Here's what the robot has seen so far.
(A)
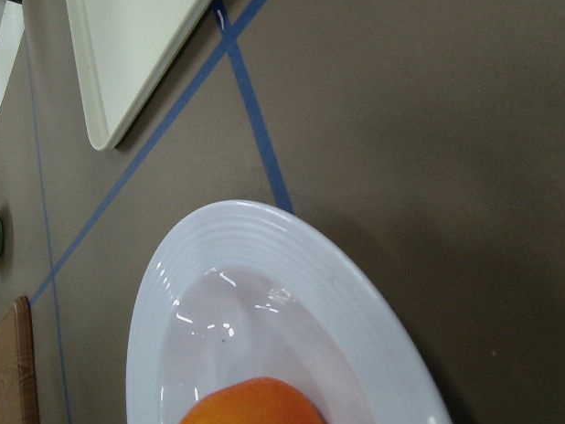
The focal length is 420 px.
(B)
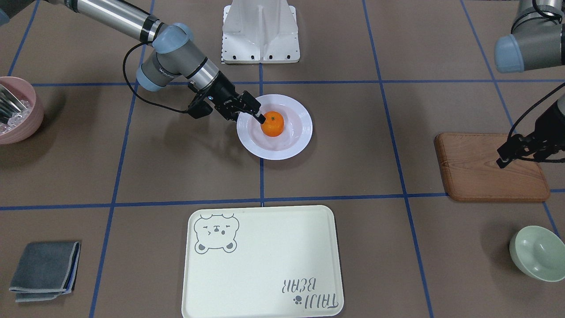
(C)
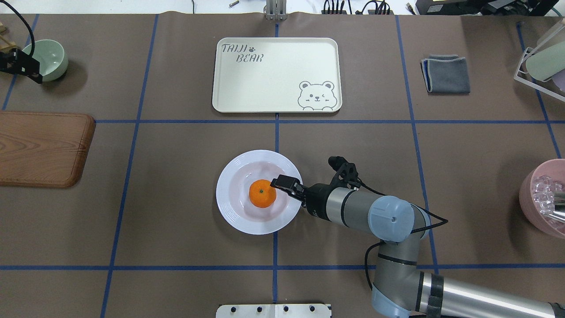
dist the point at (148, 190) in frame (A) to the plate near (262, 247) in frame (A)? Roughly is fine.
18cm
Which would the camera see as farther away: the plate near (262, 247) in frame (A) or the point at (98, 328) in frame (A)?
the point at (98, 328) in frame (A)
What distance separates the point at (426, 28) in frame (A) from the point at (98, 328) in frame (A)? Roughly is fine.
38cm
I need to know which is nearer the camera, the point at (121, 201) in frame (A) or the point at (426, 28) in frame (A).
the point at (426, 28) in frame (A)
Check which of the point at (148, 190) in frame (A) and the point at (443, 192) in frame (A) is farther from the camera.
the point at (148, 190) in frame (A)
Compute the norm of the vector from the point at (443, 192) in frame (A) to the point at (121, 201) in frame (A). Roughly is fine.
29cm
